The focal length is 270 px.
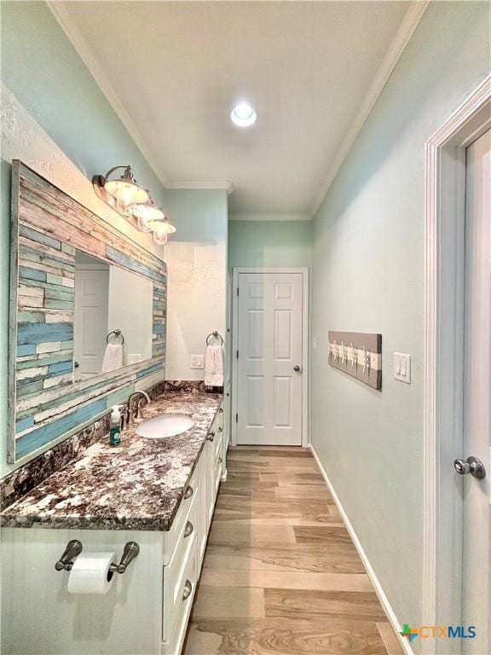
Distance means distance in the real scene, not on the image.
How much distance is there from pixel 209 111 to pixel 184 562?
219 centimetres

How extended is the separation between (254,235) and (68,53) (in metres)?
2.11

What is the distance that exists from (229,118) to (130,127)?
0.61 metres

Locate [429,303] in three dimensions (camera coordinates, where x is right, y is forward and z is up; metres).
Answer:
(0.66, 0.96, 0.09)

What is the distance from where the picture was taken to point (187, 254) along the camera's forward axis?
7.57 ft

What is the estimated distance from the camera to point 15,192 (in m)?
0.84

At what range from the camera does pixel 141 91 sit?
1421 mm

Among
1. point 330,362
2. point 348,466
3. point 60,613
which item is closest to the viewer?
point 60,613

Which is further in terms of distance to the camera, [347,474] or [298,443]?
[298,443]

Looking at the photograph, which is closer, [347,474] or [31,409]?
[31,409]

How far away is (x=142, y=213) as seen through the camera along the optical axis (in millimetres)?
1679

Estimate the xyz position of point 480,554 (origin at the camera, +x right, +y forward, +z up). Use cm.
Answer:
(76, 87, -73)

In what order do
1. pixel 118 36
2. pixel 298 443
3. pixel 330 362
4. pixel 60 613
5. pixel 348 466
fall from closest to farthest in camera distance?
1. pixel 60 613
2. pixel 118 36
3. pixel 348 466
4. pixel 330 362
5. pixel 298 443

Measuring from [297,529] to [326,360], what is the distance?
4.26 feet

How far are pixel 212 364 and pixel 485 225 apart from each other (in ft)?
5.91

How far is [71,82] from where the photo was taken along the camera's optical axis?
1.13 m

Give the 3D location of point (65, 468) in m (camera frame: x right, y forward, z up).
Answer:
(-0.70, 1.05, -0.55)

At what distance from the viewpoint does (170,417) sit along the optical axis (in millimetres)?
1691

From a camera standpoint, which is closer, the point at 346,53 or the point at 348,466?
the point at 346,53

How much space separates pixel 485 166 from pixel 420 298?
1.45 ft

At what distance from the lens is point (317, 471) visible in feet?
8.38

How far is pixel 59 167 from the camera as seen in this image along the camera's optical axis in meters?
1.05

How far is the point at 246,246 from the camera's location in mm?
3041
